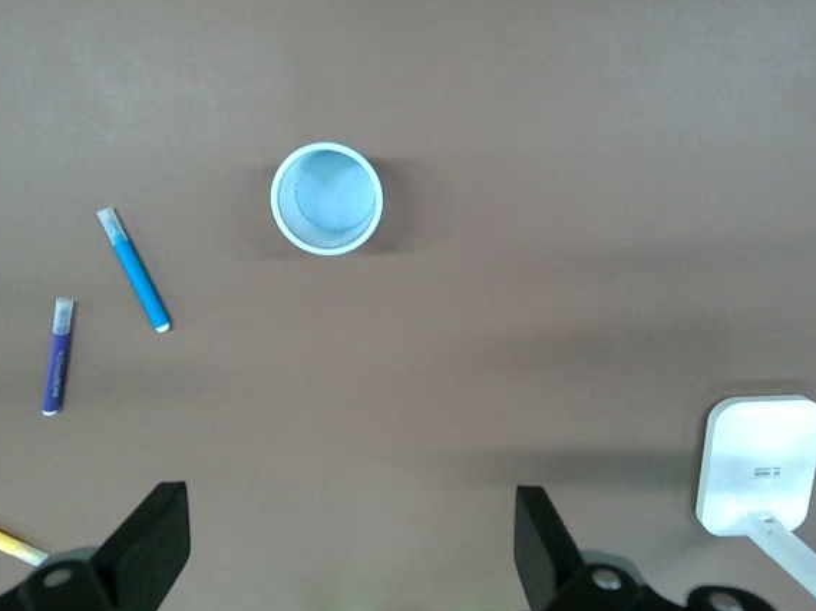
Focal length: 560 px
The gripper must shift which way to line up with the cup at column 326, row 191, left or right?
I'm going with left.

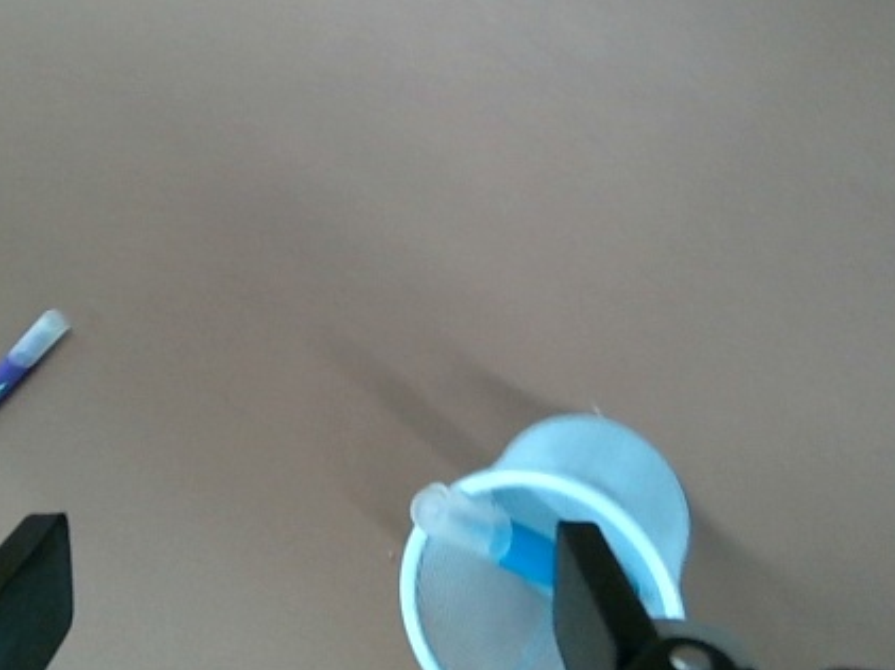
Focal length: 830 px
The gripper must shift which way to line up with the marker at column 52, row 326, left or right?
I'm going with left.

